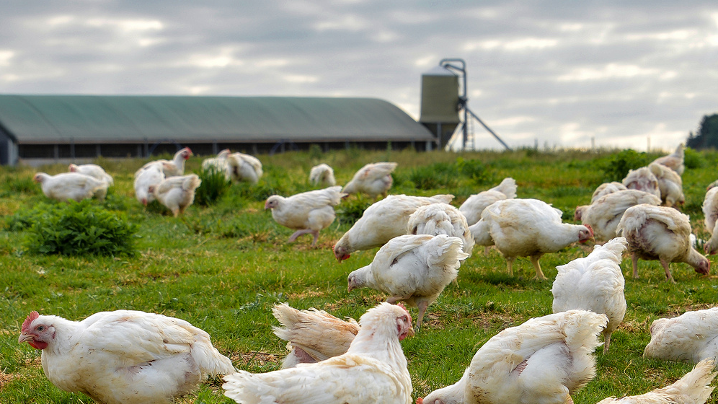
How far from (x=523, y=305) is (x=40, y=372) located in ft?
15.1

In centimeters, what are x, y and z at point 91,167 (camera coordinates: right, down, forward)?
(-581, -75, 2054)

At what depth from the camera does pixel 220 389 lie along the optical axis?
703 centimetres

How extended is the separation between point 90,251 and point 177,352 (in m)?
7.70

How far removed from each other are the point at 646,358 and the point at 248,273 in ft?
18.4

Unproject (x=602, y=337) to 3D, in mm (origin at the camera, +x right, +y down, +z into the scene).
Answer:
(2263, 1269, 7978)

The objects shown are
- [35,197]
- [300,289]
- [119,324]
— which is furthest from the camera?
[35,197]

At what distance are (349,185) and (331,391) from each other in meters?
13.7

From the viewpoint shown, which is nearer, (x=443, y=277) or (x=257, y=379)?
(x=257, y=379)

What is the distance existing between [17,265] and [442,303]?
594 cm

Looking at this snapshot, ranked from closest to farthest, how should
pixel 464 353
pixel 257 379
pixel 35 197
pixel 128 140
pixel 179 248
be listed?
pixel 257 379, pixel 464 353, pixel 179 248, pixel 35 197, pixel 128 140

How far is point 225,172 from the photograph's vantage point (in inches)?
823

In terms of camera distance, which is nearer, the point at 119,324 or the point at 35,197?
the point at 119,324

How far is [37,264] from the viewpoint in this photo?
40.7 ft

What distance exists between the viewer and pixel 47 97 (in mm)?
44409

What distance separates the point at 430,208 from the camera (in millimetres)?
10016

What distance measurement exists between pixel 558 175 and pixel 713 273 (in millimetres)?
9575

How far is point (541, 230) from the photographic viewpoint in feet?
32.7

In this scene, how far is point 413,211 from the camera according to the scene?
10.8 meters

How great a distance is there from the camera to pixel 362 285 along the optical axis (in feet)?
29.9

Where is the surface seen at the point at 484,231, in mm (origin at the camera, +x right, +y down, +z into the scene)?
(1617, 386, 11301)

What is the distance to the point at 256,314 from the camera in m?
9.21

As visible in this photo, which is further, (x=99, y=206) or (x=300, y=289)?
(x=99, y=206)
